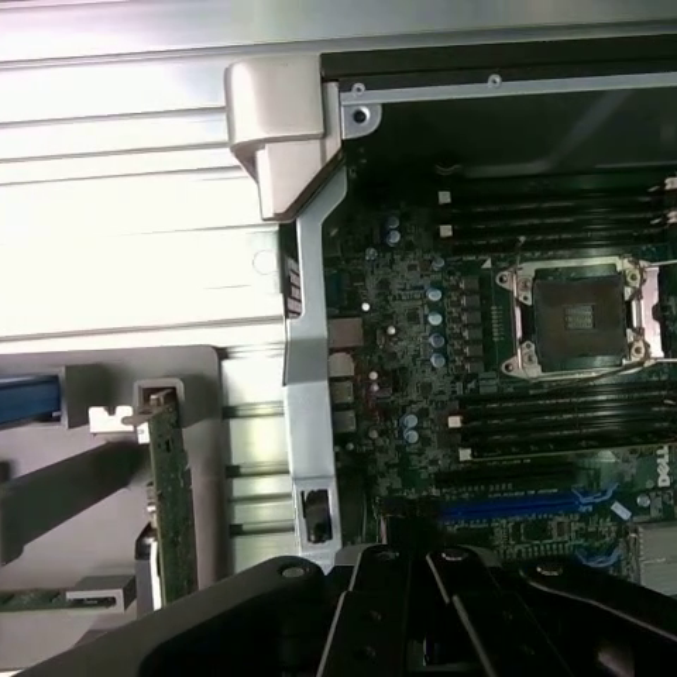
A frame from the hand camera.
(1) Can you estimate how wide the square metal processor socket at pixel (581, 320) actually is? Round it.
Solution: 6 cm.
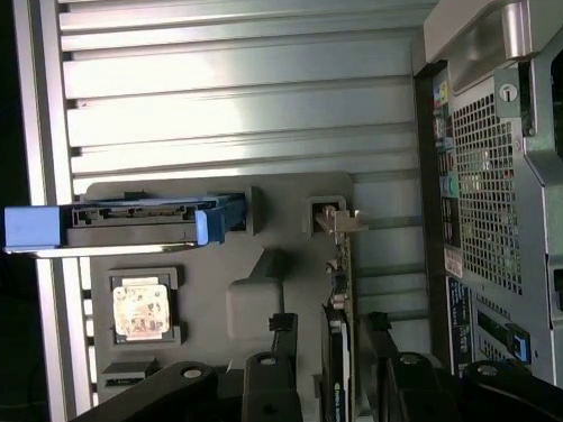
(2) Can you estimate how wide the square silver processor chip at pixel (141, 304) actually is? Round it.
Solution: 4 cm.
